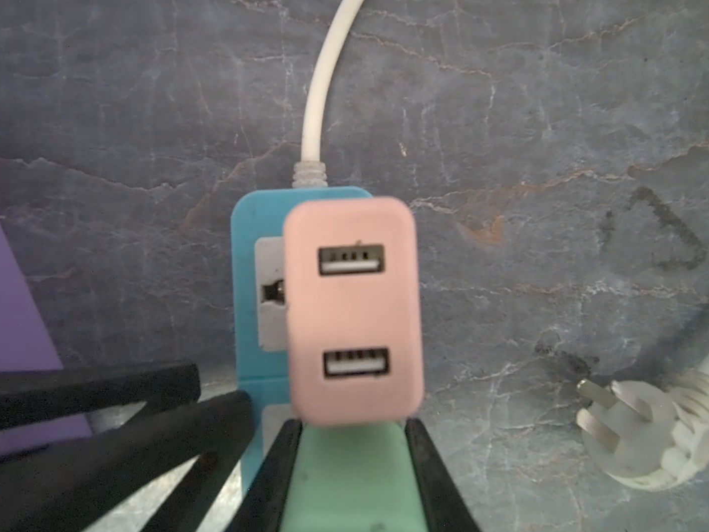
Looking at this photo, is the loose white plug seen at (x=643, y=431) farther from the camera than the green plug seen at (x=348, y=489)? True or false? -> True.
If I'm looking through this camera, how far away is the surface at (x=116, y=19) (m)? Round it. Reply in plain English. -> The estimated depth of the surface at (x=116, y=19) from the camera is 0.13m.
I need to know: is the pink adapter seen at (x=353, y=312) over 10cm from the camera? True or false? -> False.
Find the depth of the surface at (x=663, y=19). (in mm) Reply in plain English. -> The distance between the lens and the surface at (x=663, y=19) is 147mm.
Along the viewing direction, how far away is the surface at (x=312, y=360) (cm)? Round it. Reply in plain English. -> Seen from the camera, the surface at (x=312, y=360) lies at a depth of 6cm.
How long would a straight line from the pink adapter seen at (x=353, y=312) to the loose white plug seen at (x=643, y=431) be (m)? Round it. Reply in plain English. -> Measured in 3D, the distance from the pink adapter seen at (x=353, y=312) to the loose white plug seen at (x=643, y=431) is 0.13m.
